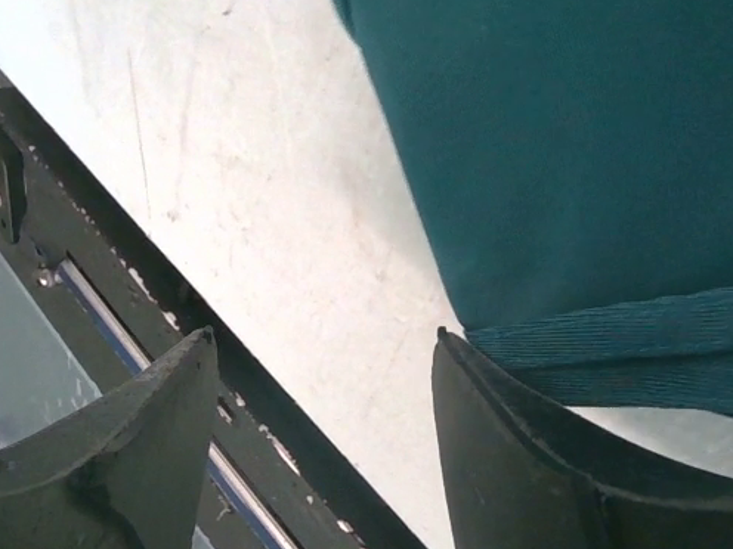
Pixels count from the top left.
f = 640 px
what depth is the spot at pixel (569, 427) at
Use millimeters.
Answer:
About 92 mm from the camera.
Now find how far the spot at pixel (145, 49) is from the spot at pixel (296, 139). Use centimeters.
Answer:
The distance is about 7.6 cm.
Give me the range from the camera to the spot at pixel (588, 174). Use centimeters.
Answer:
12.1 cm.
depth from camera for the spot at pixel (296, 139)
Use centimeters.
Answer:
About 17.8 cm from the camera.
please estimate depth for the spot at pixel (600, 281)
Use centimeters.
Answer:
Its depth is about 12.7 cm.
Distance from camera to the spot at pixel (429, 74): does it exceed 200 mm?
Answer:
no
